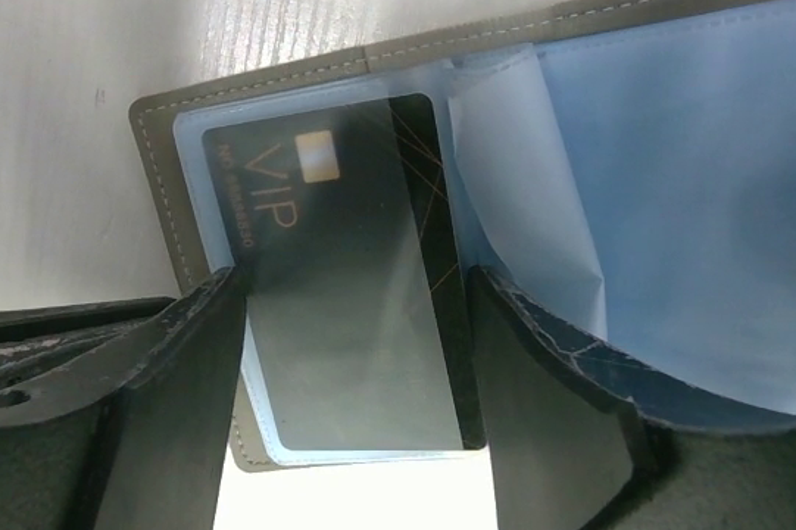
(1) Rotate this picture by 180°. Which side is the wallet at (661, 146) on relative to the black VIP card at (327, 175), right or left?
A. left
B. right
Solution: A
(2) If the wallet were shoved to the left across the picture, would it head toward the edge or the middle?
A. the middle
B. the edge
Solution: A
